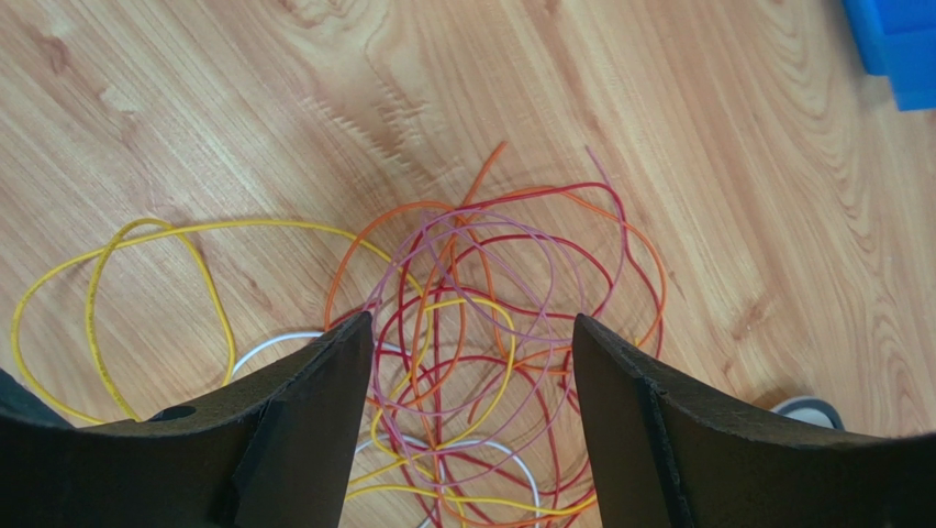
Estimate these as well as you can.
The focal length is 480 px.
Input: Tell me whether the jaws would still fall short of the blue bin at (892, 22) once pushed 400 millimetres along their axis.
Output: No.
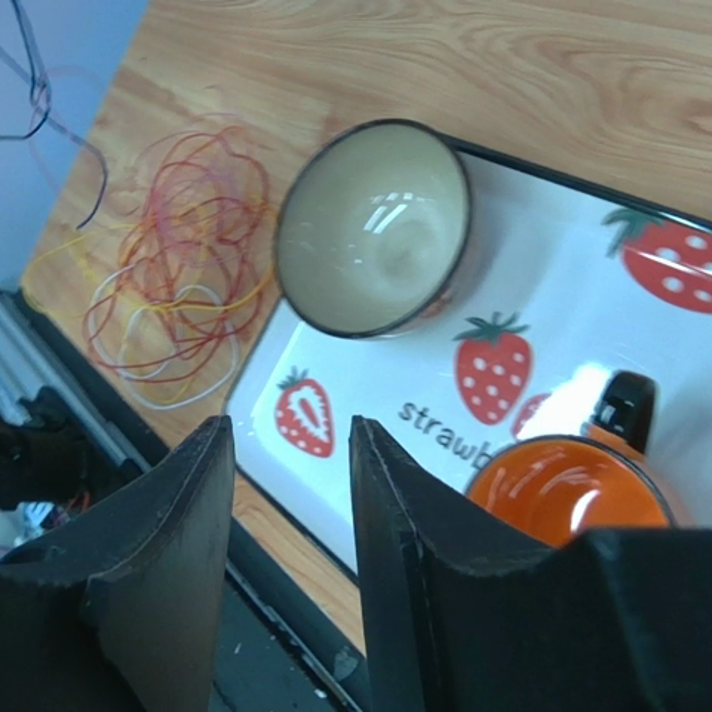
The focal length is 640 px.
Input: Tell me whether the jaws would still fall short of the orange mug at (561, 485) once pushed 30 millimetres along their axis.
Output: Yes.
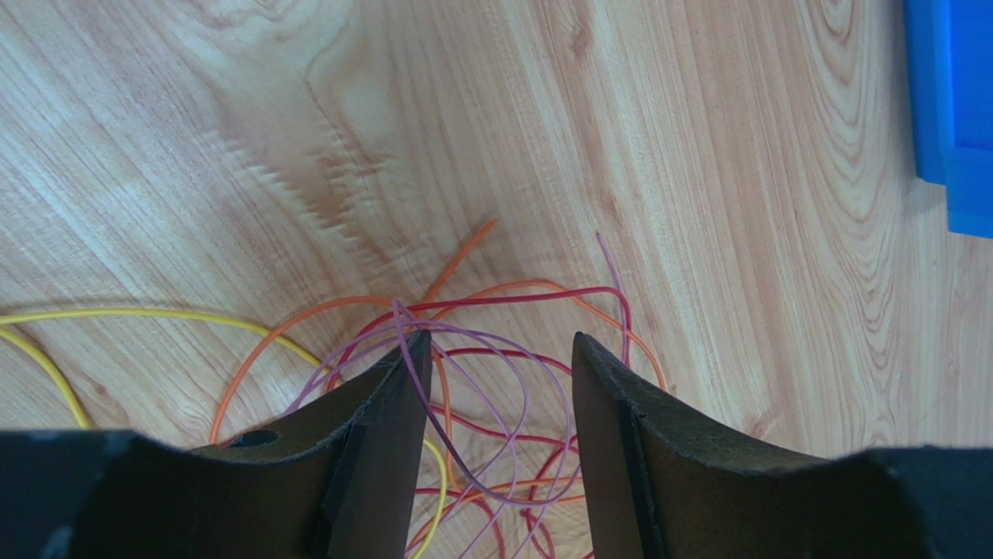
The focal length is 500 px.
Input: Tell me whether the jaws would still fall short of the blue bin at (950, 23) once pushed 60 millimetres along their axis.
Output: Yes.
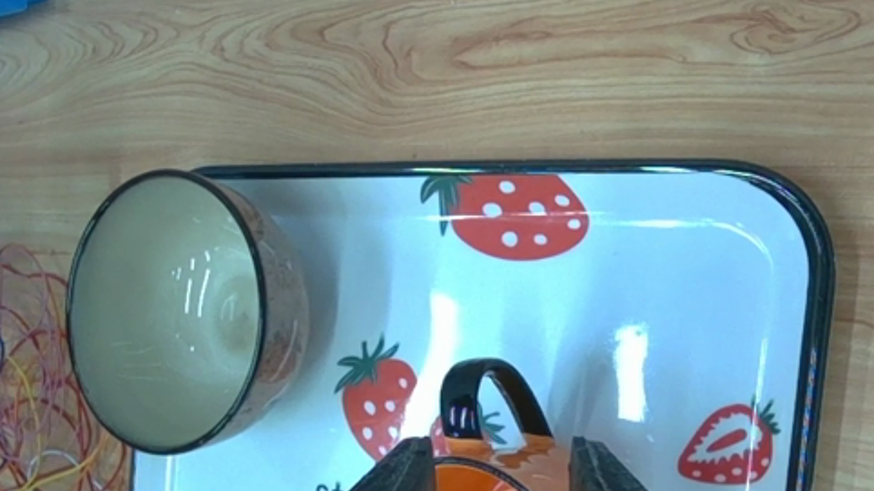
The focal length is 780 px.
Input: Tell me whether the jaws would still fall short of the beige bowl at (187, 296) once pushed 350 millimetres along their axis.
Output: No.
